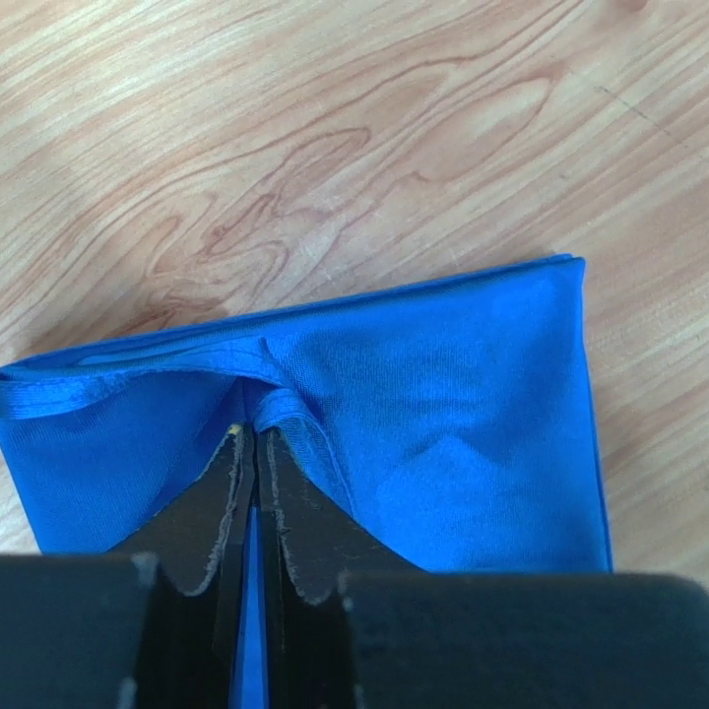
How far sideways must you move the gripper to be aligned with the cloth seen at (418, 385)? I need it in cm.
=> Probably 4.5 centimetres right.
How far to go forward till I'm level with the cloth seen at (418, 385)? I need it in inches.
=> 1.1 inches.
